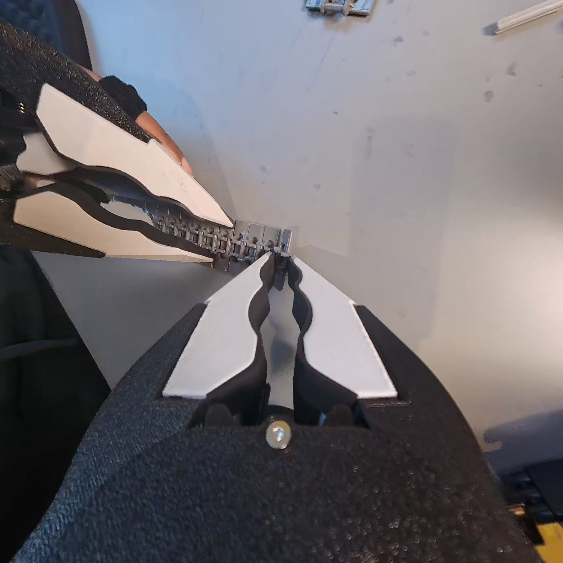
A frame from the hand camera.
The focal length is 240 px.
| the pale rod at 524,15 depth | 4.1 inches. |
| Distance (the pale rod at 524,15, point 70,452) | 16.4 inches. |
| sensor-to-point 46,478 distance | 7.8 inches. |
| nearer of point 70,452 and point 551,279 | Point 551,279. |
| distance point 165,339 to point 332,381 | 2.2 inches. |
